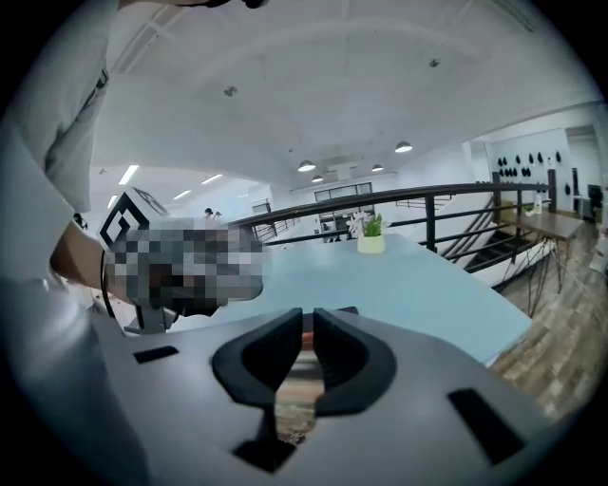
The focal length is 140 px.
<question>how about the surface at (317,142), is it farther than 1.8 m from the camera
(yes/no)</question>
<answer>yes</answer>
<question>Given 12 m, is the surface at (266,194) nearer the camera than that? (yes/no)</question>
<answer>yes</answer>
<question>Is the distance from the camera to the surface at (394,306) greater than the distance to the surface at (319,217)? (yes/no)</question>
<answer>no</answer>
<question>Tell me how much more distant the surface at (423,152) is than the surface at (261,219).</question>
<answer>The additional distance from the camera to the surface at (423,152), beyond the surface at (261,219), is 2.87 m.</answer>
